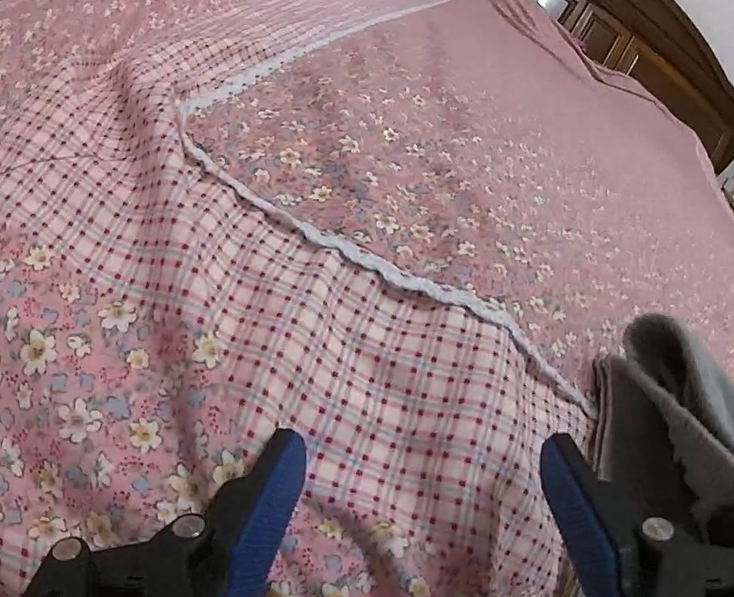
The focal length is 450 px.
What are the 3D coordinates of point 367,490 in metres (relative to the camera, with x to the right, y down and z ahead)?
(-0.001, 0.070, 0.151)

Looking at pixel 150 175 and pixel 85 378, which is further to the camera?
pixel 150 175

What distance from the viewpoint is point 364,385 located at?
17.6cm

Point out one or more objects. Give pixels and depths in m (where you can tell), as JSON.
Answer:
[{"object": "pink floral bedspread", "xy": [367, 175], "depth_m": 0.252}, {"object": "dark wooden headboard", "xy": [621, 1], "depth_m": 1.653}, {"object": "pants", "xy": [694, 408]}]

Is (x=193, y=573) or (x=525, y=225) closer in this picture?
(x=193, y=573)

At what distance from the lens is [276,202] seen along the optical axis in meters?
0.213

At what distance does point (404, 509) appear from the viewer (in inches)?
5.99

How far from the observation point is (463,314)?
0.195 m

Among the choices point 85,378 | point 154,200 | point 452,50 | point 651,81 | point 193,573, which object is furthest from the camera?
point 651,81

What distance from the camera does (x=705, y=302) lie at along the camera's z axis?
40.7 cm

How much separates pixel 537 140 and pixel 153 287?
44.2cm

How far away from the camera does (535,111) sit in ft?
1.827

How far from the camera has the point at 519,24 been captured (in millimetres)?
1443

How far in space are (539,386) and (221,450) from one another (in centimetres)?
15.0

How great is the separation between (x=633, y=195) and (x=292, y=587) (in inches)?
23.83

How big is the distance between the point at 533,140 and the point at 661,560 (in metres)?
0.469

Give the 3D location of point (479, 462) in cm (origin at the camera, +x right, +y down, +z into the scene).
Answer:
(4.2, 6.3, 15.8)

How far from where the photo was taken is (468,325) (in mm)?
192
